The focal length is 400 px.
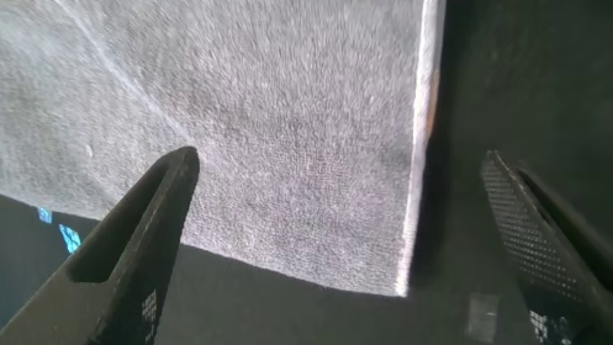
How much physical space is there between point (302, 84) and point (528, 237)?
129mm

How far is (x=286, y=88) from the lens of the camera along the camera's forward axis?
203mm

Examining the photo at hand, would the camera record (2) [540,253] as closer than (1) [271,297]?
Yes

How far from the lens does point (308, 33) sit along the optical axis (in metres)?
0.189

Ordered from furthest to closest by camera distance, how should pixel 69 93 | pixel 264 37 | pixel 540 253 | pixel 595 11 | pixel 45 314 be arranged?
pixel 69 93
pixel 264 37
pixel 595 11
pixel 540 253
pixel 45 314

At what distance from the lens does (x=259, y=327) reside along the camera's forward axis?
0.924 feet

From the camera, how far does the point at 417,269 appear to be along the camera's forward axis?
0.715ft

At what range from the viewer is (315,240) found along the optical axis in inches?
8.96

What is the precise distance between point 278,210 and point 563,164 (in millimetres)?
142

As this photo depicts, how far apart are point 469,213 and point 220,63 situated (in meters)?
0.148

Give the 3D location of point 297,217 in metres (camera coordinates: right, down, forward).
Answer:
(-0.005, 0.026, 0.227)

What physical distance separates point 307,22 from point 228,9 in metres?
0.042

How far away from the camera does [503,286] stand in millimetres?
202

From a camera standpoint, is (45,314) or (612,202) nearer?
(45,314)

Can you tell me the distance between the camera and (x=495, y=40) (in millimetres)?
169

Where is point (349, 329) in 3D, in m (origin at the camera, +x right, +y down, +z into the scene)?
(0.027, 0.100, 0.251)

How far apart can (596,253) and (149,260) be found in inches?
3.85

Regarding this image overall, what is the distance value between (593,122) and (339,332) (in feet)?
0.593

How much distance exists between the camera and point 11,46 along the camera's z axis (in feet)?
0.850

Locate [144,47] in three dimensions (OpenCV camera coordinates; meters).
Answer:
(-0.090, -0.070, 0.224)

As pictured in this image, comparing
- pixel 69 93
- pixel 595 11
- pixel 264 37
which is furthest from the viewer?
pixel 69 93

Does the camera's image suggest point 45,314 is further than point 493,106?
No

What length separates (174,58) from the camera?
0.220m
